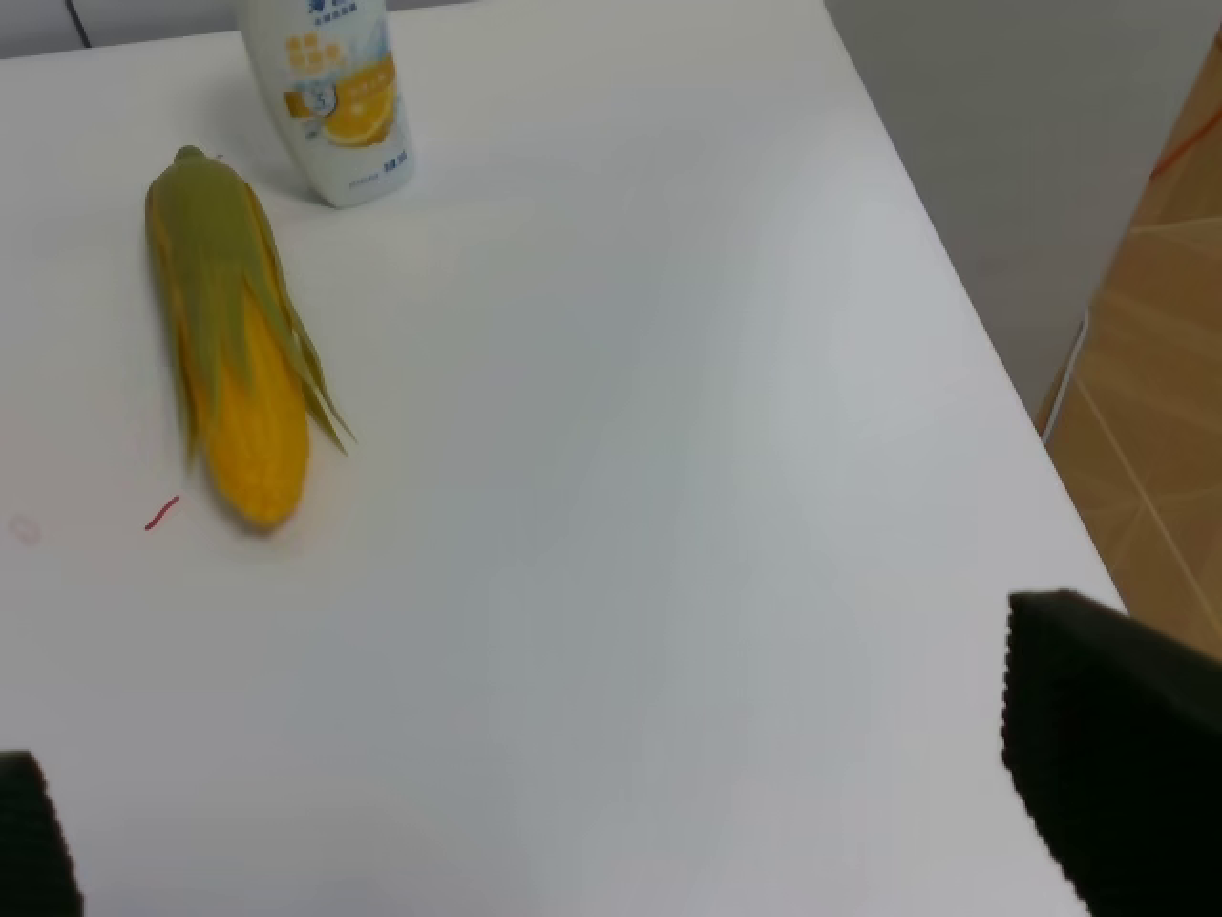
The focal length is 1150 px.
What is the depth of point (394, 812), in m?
0.351
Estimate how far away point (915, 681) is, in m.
0.374
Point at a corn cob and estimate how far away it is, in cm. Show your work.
Position in the image: (230, 375)
Edge pixels: (174, 358), (294, 314)
Size in pixels = √((294 − 174)² + (358 − 314)²) = 128 px
True size ≈ 4.7 cm
Distance = focal length × true size / size in pixels = 1150 × 4.7 / 128 = 42.2 cm
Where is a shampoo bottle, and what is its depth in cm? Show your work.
Position in the image: (327, 94)
Edge pixels: (268, 108), (395, 85)
Size in pixels = √((395 − 268)² + (108 − 85)²) = 129 px
True size ≈ 5.2 cm
Distance = focal length × true size / size in pixels = 1150 × 5.2 / 129 = 46.4 cm
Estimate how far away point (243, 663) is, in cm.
38.5
